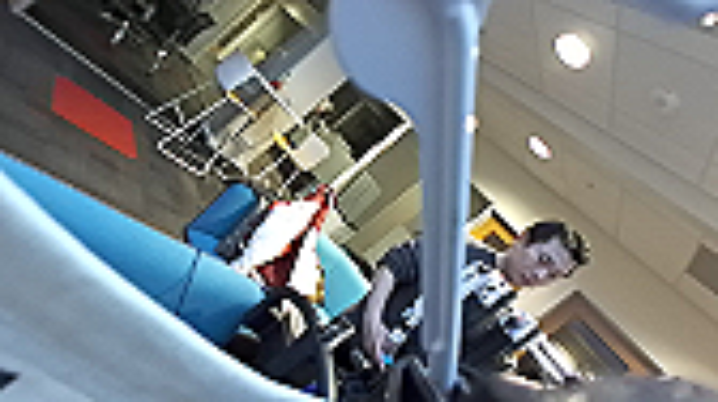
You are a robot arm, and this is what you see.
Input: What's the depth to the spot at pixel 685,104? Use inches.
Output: 76 inches
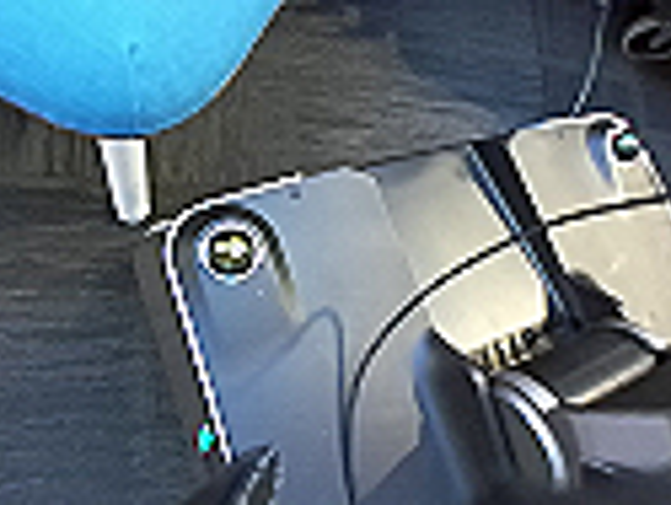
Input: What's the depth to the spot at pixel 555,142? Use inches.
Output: 24 inches
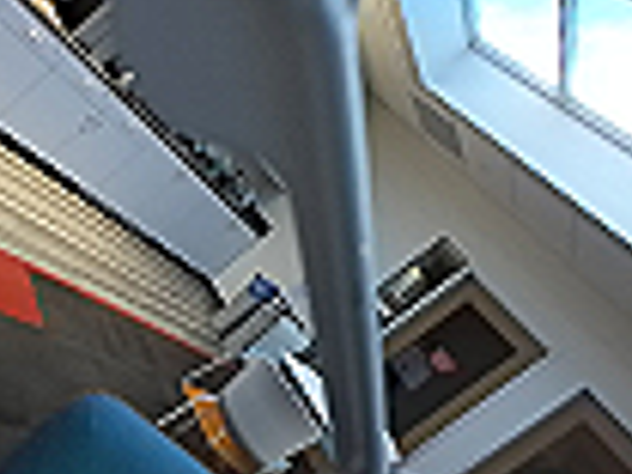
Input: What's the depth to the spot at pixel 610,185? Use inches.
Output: 177 inches
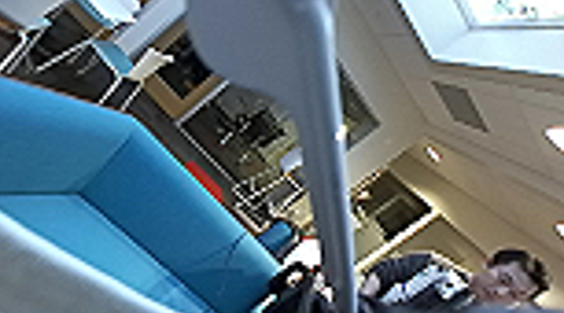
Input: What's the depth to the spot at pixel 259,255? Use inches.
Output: 59 inches
